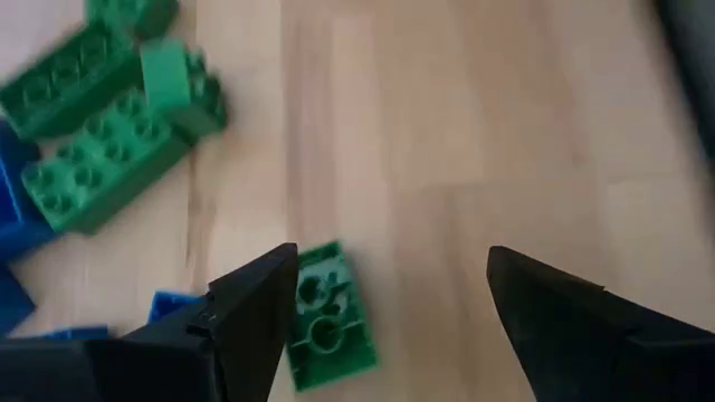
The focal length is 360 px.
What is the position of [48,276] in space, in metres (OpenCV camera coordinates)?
(-0.144, 0.033, 0.166)

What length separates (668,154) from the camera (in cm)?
16.3

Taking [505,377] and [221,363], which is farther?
[505,377]

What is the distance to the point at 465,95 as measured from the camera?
17.7 centimetres

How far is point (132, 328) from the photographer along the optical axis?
0.157 m

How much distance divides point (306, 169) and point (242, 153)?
33mm

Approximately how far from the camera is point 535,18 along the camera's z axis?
0.611 feet

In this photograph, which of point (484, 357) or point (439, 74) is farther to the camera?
point (439, 74)

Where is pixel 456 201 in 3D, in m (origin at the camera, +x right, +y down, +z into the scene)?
(0.043, -0.001, 0.163)

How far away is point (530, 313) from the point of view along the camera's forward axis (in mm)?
84

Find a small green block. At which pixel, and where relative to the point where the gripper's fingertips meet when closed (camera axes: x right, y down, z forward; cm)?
(330,318), offset (-2.1, 2.3, 2.2)

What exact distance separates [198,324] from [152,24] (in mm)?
190

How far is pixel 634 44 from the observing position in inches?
7.04

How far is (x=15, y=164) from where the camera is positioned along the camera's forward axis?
163mm

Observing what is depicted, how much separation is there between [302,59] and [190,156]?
0.247 ft

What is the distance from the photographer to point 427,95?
0.585 feet

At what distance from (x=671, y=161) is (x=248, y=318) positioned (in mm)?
192

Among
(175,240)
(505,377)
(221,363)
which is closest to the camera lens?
(221,363)
